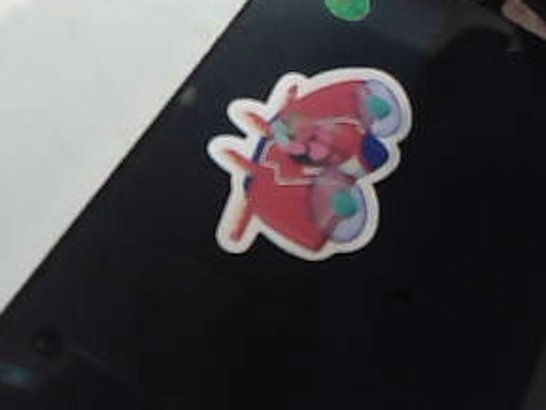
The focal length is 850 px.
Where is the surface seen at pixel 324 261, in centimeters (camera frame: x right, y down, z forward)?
(0.9, 1.0, 14.9)

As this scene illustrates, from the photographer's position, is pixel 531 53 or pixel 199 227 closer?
pixel 199 227

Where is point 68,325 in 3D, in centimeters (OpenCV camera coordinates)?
(-3.1, 1.8, 13.3)

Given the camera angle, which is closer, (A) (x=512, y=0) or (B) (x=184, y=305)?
(B) (x=184, y=305)

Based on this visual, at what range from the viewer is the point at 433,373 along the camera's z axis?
0.15m

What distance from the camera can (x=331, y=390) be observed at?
0.457 ft

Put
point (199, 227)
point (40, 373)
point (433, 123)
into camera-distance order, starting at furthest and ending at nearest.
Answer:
1. point (433, 123)
2. point (199, 227)
3. point (40, 373)

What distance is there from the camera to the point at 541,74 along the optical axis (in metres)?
0.18

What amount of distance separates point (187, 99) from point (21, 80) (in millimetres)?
40

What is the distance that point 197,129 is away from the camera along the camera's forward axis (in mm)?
154

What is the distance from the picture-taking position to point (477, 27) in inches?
7.15

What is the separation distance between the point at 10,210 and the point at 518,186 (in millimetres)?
97

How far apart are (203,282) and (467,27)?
8.3cm

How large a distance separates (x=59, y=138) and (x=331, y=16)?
6.1 centimetres

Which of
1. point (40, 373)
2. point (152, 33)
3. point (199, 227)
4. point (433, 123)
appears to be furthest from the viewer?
point (152, 33)

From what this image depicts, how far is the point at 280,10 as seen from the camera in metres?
0.17

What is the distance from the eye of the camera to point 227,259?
0.14 meters

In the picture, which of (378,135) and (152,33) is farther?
(152,33)

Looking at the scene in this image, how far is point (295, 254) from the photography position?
5.83 inches

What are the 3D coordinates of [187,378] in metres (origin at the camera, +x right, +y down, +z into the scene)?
(-0.013, 0.026, 0.133)

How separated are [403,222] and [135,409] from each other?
59 mm

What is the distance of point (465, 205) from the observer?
162mm

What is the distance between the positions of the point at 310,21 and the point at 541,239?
2.40 inches
